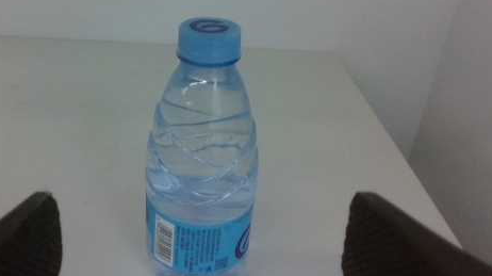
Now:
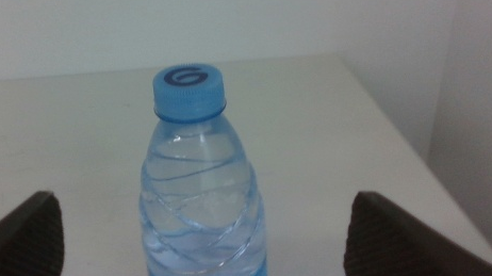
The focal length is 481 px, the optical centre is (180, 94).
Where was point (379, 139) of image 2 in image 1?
[366, 130]
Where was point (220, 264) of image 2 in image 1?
[214, 200]
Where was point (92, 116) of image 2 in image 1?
[98, 78]
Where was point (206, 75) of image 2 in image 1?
[226, 27]
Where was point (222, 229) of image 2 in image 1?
[221, 167]
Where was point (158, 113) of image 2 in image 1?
[179, 55]
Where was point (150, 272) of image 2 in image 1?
[148, 202]
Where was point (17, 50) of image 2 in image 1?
[32, 8]
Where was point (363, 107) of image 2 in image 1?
[354, 101]
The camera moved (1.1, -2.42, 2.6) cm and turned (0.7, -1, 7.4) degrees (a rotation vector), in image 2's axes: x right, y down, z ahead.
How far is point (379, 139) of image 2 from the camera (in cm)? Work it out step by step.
In image 1: (366, 130)
Lens distortion: small
Without the rotation = (366, 130) rotated by (-0.7, 1, -7.4) degrees = (379, 111)
Parallax in y = 111 - 139 = -28 px
Pixels from centre = 111 - 94 = 17 px
Depth = (focal length * move down - pixels from centre * move ahead) / parallax = (481 * (-2.42) - 17 * 2.6) / (-28) = (-1164.02 - 44.2) / (-28) = -1208.22 / (-28) = 43.2 cm
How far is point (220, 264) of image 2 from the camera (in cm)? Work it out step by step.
In image 1: (214, 200)
Lens distortion: small
Without the rotation = (214, 200) rotated by (-0.7, 1, -7.4) degrees = (236, 201)
Parallax in y = 201 - 264 = -63 px
Pixels from centre = 201 - 94 = 107 px
Depth = (focal length * move down - pixels from centre * move ahead) / parallax = (481 * (-2.42) - 107 * 2.6) / (-63) = (-1164.02 - 278.2) / (-63) = -1442.22 / (-63) = 22.9 cm
